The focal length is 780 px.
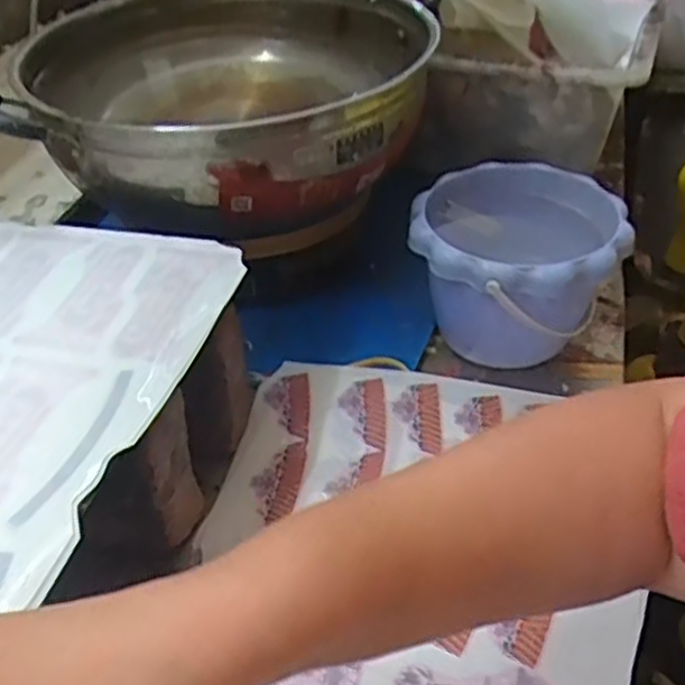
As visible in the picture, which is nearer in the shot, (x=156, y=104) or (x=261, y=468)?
(x=261, y=468)

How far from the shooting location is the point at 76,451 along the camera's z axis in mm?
391

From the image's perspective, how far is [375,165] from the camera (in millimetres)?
590

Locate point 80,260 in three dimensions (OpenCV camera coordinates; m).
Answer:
(-0.174, -0.054, 0.521)

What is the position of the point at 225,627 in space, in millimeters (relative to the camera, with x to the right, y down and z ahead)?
(-34, 82, 222)

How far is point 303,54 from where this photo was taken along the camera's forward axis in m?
0.766

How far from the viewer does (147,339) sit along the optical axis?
452 millimetres

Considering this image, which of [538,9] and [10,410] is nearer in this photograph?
[10,410]

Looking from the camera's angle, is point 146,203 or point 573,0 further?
point 573,0

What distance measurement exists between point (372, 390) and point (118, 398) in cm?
22.7

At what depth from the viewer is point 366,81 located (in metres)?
0.741

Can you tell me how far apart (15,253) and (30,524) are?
240mm

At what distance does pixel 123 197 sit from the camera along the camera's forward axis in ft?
1.886

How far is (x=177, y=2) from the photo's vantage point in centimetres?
70.3

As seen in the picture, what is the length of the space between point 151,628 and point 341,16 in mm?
642

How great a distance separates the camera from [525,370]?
2.037 ft

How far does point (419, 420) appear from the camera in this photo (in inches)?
22.71

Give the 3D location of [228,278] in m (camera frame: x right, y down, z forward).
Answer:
(-0.072, -0.040, 0.496)

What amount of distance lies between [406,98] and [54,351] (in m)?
0.307

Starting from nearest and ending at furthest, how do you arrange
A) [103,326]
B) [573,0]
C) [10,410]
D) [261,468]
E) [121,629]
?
[121,629], [10,410], [103,326], [261,468], [573,0]

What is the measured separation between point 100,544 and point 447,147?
1.796ft

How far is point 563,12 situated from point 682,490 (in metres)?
0.564

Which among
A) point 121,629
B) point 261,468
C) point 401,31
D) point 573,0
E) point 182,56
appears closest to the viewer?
point 121,629
